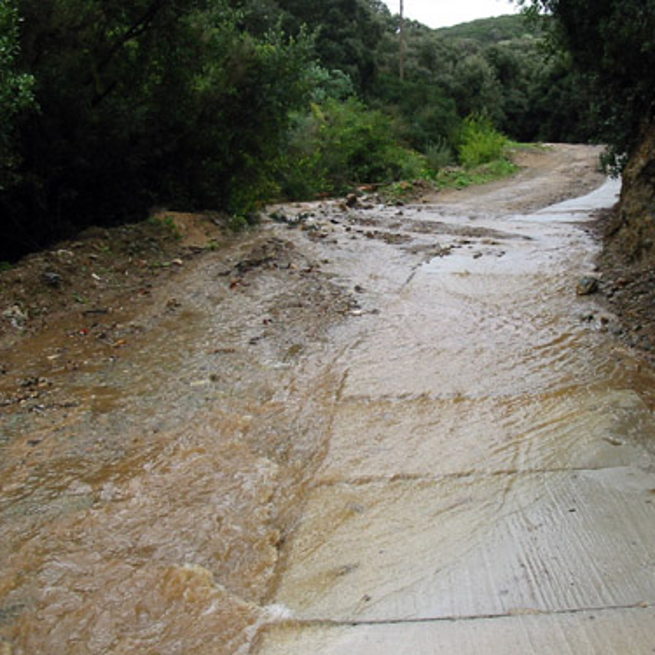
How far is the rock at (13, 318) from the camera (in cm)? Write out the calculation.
Endpoints: (7, 307), (24, 326)
Actual size ≈ 23.3 cm
Apparent size = √((24 - 7)² + (326 - 307)²) = 25 px
Focal length ≈ 650 px
Depth = focal length × actual size / apparent size = 650 × 23.3 / 25 = 605.8 cm
